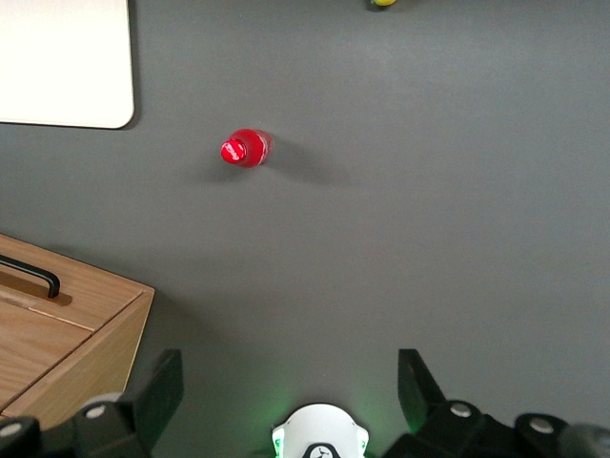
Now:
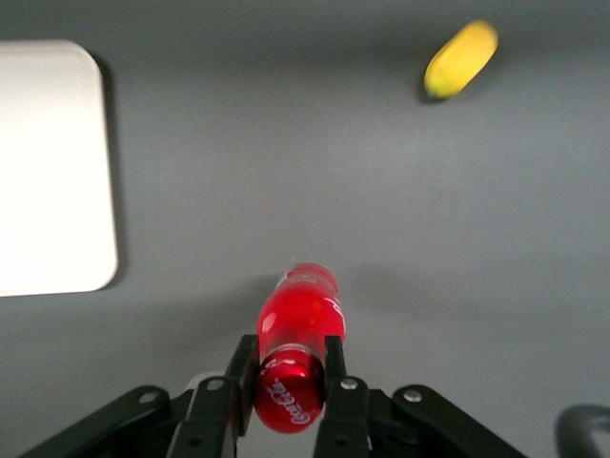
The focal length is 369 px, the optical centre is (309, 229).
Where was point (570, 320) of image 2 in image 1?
[459, 193]
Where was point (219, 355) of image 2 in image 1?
[202, 185]
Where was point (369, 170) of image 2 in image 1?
[321, 59]
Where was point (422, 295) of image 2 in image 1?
[351, 160]
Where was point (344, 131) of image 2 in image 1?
[306, 26]
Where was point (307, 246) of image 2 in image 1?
[270, 113]
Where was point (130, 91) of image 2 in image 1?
out of view
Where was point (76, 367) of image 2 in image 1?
[104, 182]
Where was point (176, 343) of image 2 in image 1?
[173, 173]
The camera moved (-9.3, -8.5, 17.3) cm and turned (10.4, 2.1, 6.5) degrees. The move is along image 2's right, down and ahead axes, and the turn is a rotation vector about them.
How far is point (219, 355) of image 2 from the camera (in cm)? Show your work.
Same point in image 1: (202, 185)
Lens distortion: small
Corrected for the turn = (202, 185) rotated by (-10.4, -2.1, -6.5) degrees = (187, 265)
Disparity in y = 265 - 355 = -90 px
Pixels from centre = 265 - 229 = 36 px
Depth = (focal length * move down - pixels from centre * move ahead) / disparity = (369 * (-8.5) - 36 * 17.3) / (-90) = (-3136.5 - 622.8) / (-90) = -3759.3 / (-90) = 41.8 cm
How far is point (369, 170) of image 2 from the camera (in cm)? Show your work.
Same point in image 1: (321, 59)
Lens distortion: small
Corrected for the turn = (321, 59) rotated by (-10.4, -2.1, -6.5) degrees = (293, 135)
Disparity in x = 293 - 369 = -76 px
Pixels from centre = 293 - 309 = -16 px
Depth = (focal length * move right - pixels from centre * move ahead) / disparity = (369 * (-9.3) - (-16) * 17.3) / (-76) = (-3431.7 - (-276.8)) / (-76) = -3154.9 / (-76) = 41.5 cm
